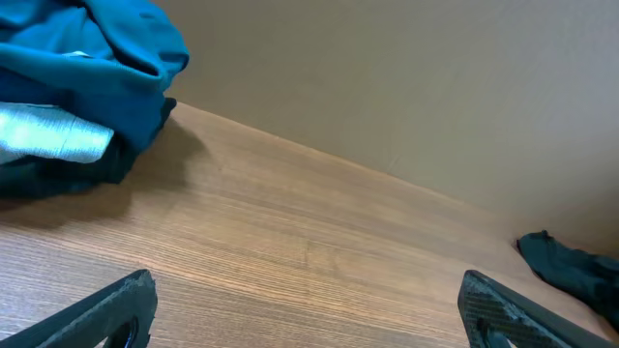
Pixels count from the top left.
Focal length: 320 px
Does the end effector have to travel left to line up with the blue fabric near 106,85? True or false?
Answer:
True.
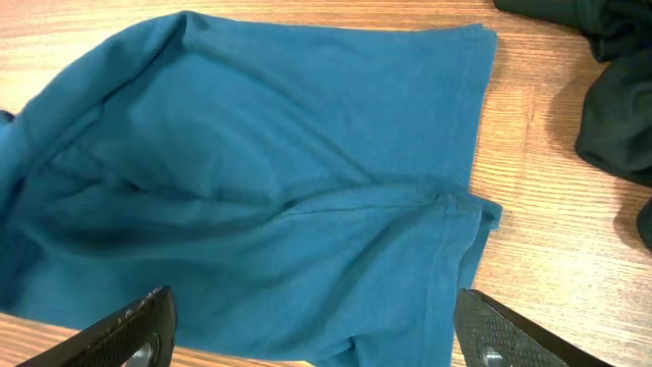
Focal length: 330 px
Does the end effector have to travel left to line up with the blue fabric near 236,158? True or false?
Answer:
True.
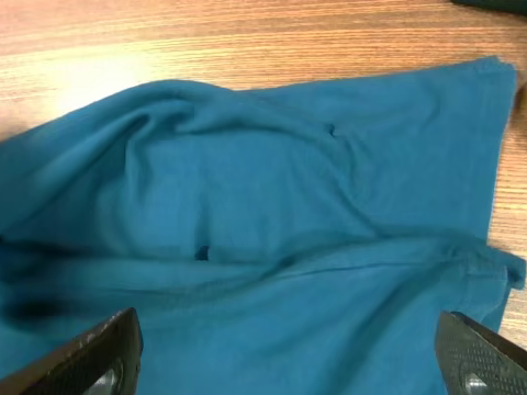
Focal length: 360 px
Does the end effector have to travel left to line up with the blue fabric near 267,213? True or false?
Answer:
True.
